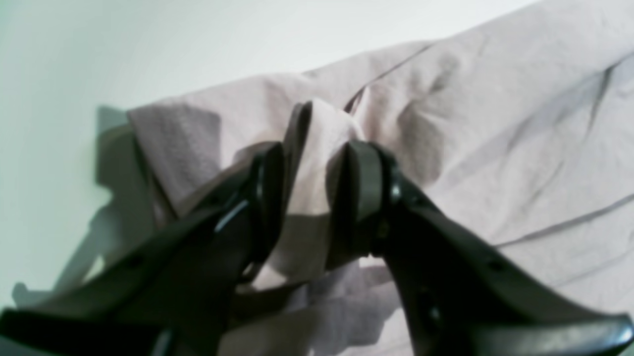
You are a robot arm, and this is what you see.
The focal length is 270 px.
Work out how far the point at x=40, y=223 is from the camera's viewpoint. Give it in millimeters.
That's 141 millimeters.
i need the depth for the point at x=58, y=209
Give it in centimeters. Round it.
About 14 centimeters from the camera.
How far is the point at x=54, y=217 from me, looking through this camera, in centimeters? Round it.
It's 14 centimeters away.
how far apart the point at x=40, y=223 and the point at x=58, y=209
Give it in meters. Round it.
Around 0.01 meters, point to point.
